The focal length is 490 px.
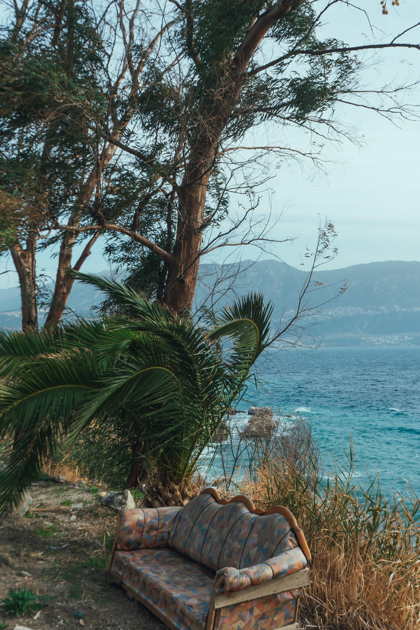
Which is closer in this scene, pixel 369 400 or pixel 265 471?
pixel 265 471

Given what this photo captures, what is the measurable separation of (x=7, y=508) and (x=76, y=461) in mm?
2767

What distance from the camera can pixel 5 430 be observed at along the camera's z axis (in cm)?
385

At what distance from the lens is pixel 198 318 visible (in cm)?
611

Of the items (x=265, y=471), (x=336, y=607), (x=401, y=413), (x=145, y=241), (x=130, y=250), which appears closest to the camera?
(x=336, y=607)

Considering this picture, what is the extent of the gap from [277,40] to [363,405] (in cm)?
3426

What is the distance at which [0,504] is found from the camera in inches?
161

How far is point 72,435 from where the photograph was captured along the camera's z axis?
3.34 m

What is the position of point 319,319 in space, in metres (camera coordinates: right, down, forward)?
(2.26, 0.10, 10.03)

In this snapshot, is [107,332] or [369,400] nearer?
[107,332]

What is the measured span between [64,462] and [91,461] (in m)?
2.40

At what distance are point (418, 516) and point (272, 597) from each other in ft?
7.71

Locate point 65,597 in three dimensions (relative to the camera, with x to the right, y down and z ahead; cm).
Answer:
(-109, 215, 367)

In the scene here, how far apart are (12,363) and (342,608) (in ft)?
10.8

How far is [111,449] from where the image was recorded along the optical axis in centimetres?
524

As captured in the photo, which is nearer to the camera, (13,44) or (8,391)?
(8,391)

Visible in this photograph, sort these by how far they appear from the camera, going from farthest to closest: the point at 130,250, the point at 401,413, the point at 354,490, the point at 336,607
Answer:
the point at 401,413 > the point at 130,250 > the point at 354,490 > the point at 336,607

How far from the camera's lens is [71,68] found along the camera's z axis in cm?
691

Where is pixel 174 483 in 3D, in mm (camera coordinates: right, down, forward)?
(-372, 1769, 5076)

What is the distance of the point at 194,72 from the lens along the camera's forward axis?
7500 millimetres

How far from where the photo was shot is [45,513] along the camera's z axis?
5570mm

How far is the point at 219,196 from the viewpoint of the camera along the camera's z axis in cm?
839

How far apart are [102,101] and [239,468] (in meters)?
5.38
